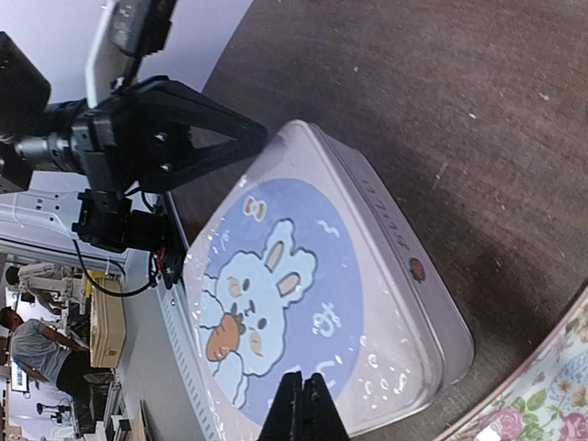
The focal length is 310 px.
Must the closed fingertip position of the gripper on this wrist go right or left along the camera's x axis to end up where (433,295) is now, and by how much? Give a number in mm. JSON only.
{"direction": "right", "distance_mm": 65}

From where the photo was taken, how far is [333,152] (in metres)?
0.175

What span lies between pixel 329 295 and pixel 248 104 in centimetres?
30.0

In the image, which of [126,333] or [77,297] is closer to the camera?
[126,333]

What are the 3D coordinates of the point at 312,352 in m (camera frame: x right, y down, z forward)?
(0.007, 0.069, 0.151)

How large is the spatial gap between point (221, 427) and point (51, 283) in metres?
1.304

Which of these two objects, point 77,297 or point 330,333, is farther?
point 77,297

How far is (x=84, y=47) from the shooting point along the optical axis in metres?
0.414

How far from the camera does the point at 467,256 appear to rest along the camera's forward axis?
0.154m

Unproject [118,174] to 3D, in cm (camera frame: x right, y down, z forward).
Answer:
(-10.7, -2.6, 16.4)

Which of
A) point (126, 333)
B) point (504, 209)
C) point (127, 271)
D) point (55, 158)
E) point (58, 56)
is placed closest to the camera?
point (504, 209)

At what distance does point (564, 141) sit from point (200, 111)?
0.204 metres

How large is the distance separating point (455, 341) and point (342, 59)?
9.79 inches

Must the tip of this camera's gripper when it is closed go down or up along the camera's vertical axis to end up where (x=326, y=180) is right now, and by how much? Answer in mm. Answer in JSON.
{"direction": "up", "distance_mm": 75}

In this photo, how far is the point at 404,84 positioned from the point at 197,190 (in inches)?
12.69

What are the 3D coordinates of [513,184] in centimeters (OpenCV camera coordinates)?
(11.6, -1.8, 14.1)

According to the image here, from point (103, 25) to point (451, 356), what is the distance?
0.246 meters

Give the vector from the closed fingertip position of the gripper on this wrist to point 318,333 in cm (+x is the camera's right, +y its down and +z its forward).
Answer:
(0.8, 0.4, 5.9)

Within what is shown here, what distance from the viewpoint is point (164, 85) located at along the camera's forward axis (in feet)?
0.566

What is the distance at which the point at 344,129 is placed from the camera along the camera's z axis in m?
0.244

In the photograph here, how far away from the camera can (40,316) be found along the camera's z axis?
100.99 inches

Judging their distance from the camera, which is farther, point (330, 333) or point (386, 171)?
point (386, 171)

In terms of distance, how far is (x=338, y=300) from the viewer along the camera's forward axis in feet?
0.477

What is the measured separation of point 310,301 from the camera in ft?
0.526

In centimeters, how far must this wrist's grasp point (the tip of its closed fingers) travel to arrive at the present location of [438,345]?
5.9

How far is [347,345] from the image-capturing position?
0.135 meters

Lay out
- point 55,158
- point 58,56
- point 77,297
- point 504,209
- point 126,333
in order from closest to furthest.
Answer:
point 504,209 → point 55,158 → point 58,56 → point 126,333 → point 77,297
